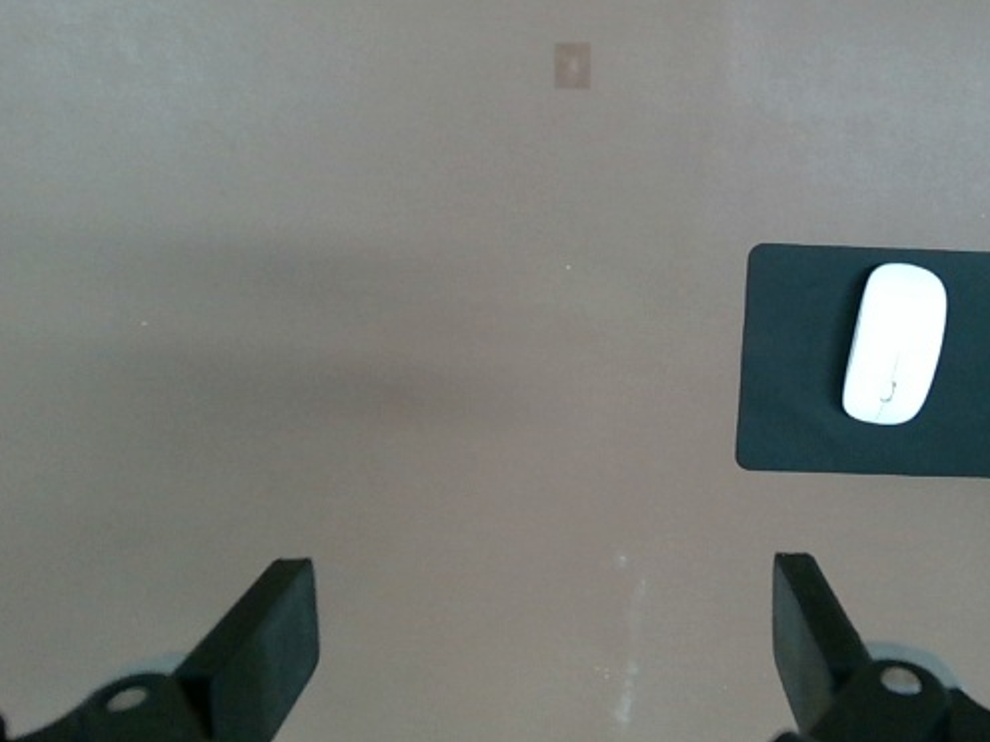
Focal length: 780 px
fingertip-to-mouse lateral offset	21 centimeters right
forward reach from fingertips to the mouse	36 centimeters
